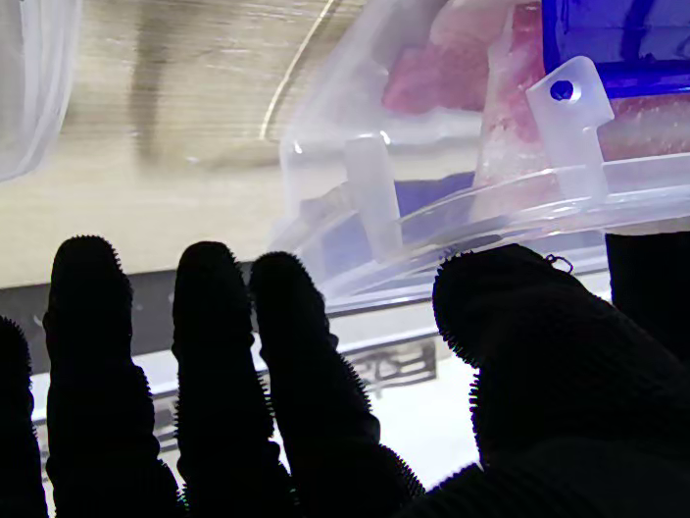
[request] Which is at a greater distance from the camera, the point at (30, 295) or the point at (583, 136)? Answer in a sentence.
[reply] My answer is the point at (30, 295).
[request] Which is further off, the point at (466, 440) or the point at (570, 169)? Answer in a sentence.
[reply] The point at (466, 440) lies farther out.
[request] Is the point at (511, 219) further back in the scene than the point at (148, 175)? (yes/no)
[reply] no
[request] Tell me how far into the scene the point at (136, 159) sits, measured from the camera. Answer in a sentence.
[reply] I'd estimate 201 mm.
[request] how far apart the point at (148, 175) and the point at (511, 219)
Answer in a sentence.
[reply] I'd say 168 mm.
[request] distance from the point at (583, 136) to the point at (30, 295)? Answer in a sentence.
[reply] They're about 411 mm apart.
[request] how far is it the point at (136, 159) to the point at (570, 169)
Answer in a sentence.
[reply] It's about 158 mm.
